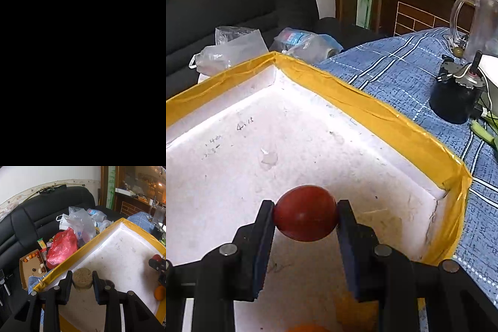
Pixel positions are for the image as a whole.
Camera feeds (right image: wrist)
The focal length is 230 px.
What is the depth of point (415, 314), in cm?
4.3
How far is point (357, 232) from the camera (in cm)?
8.3
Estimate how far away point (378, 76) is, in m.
0.262
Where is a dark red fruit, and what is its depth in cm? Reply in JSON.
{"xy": [305, 218], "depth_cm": 9.4}
